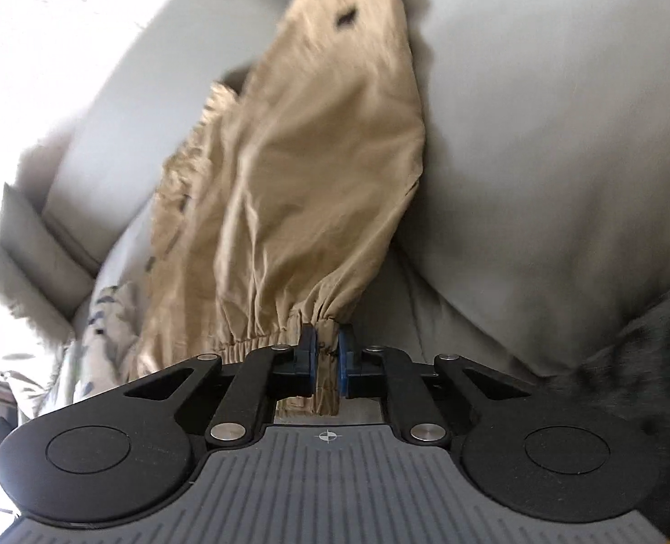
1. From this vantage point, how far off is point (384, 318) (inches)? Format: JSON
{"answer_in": 8.5}
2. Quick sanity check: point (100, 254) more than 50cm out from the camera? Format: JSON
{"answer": true}
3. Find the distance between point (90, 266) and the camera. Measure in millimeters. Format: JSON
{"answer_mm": 869}
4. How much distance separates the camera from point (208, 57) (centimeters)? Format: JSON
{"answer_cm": 50.5}
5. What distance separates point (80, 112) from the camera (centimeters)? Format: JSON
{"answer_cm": 60.1}
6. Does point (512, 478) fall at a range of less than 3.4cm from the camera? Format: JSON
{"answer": false}
